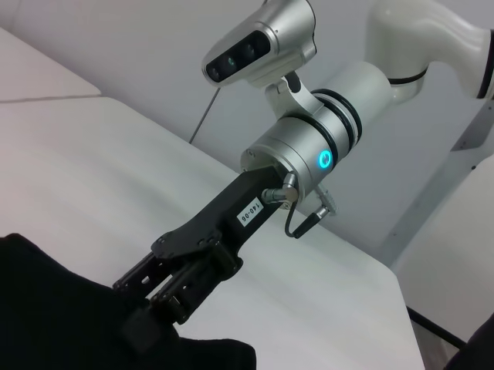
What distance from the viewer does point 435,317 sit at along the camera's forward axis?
2067mm

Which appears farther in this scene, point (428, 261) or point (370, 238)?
point (428, 261)

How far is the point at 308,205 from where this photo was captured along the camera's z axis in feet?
2.81

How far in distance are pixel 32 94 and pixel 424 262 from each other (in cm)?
177.9

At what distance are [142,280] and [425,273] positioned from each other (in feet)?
6.31

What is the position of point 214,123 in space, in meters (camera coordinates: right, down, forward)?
(-0.049, -0.117, 0.853)

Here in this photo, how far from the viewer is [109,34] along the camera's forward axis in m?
0.85

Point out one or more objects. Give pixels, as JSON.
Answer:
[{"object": "shirt", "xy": [68, 315]}]

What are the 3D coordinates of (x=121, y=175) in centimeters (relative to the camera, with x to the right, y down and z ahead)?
(-14.6, -1.5, 57.4)

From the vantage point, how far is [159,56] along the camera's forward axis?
33.19 inches

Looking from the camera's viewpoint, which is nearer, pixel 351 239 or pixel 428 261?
pixel 351 239

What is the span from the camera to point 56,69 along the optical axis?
2.677 feet

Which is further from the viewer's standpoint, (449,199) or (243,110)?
(449,199)

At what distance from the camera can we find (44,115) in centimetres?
61.5

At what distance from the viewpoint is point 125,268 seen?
40.8 cm

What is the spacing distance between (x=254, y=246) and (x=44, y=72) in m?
0.45

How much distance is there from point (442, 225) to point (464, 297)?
34.5cm

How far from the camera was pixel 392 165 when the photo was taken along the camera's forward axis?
2.673ft
